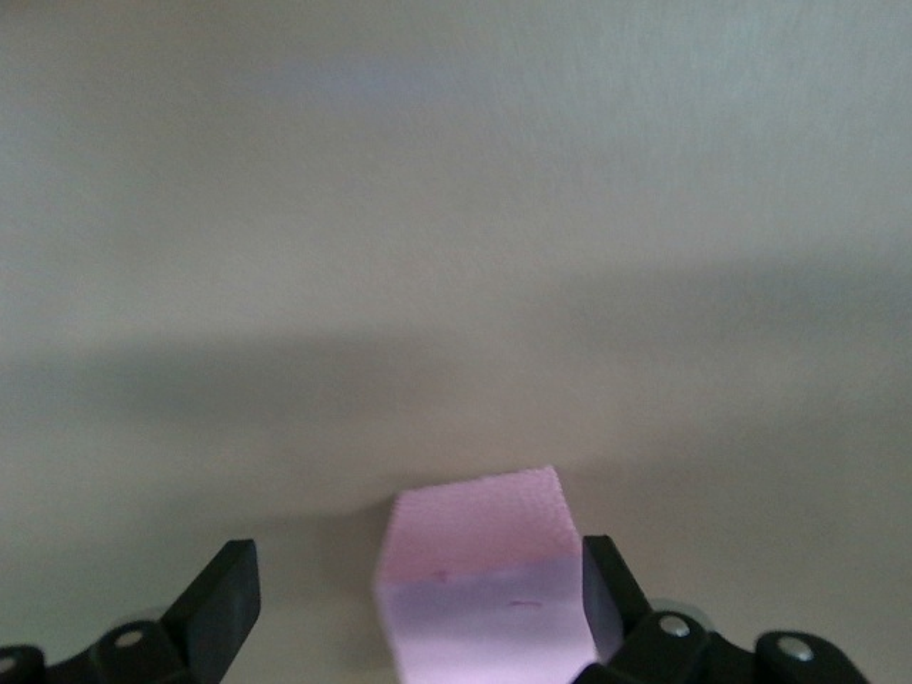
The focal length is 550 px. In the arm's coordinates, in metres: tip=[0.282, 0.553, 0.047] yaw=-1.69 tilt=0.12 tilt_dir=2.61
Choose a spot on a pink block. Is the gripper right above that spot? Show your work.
Pink block: at (479, 573)
Spot straight below the gripper: (423, 545)
Error right in the image ~ 0.016 m
Error up in the image ~ -0.002 m
Image right, in the arm's axes = (cos(yaw), sin(yaw)) = (cos(-1.69), sin(-1.69)) = (-0.119, -0.993)
Image up, in the arm's axes = (-sin(yaw), cos(yaw)) = (0.993, -0.119)
Move = error right * image right + error up * image up = 0.016 * (-0.119, -0.993) + (-0.002) * (0.993, -0.119) = (-0.004, -0.016) m
Target = tip + move = (0.282, 0.553) + (-0.004, -0.016) = (0.278, 0.537) m
Distance to move = sqrt((-0.004)**2 + (-0.016)**2) = 0.016 m
Lined up (within 0.02 m)? 0.016 < 0.02, so yes
